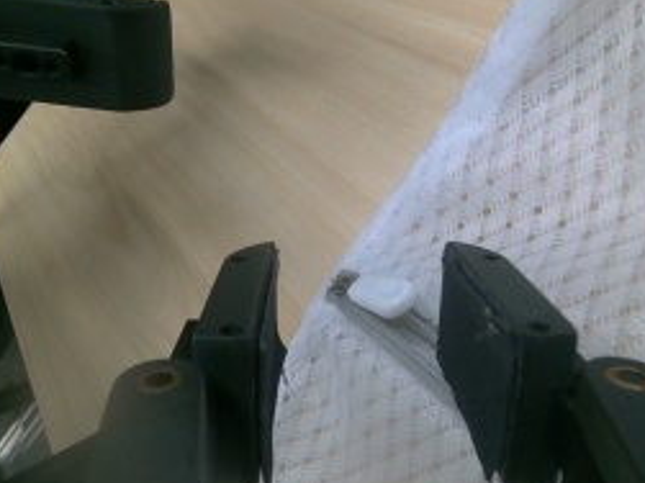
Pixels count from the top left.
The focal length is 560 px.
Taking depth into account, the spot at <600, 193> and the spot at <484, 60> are 53 millimeters apart.
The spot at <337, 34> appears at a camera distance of 199 millimeters.
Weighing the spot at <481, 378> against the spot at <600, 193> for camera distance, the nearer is the spot at <481, 378>.
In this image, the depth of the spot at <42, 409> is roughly 216 millimeters.
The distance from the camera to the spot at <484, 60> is 158 millimeters.
